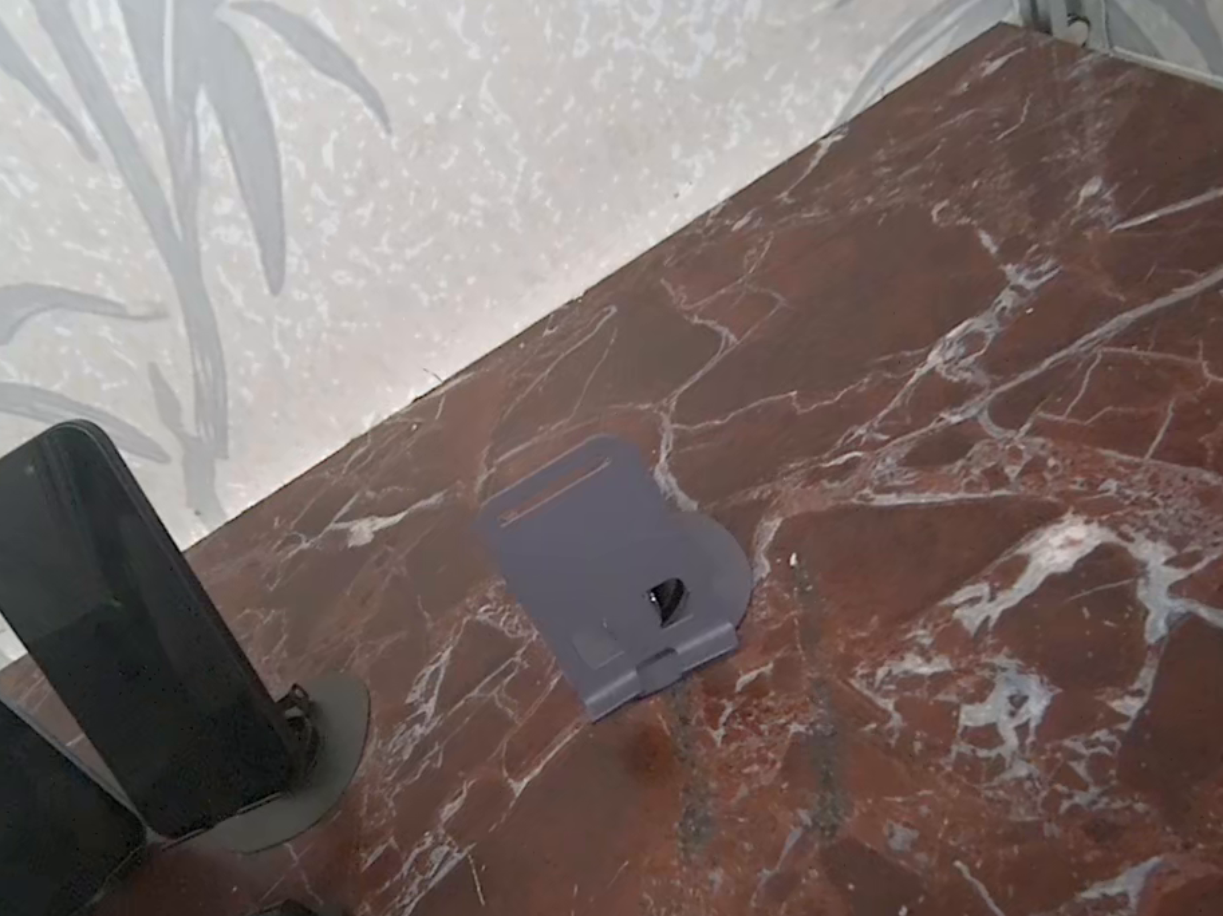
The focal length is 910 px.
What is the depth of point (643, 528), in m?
0.293
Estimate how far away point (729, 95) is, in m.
0.542
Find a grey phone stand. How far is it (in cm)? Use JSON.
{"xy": [634, 583], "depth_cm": 30.3}
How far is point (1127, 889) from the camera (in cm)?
21.6
